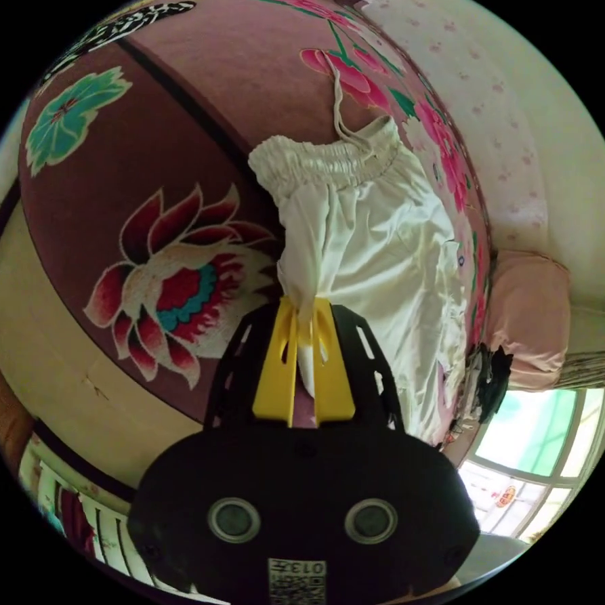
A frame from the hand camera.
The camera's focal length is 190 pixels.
true distance the spot at pixel 204,355 to the spot at pixel 400,379: 0.31 m
the spot at pixel 144,341 z-depth: 0.12 m
lens-to-spot at pixel 260,270 distance: 0.16 m
the spot at pixel 385,263 camera range: 0.24 m
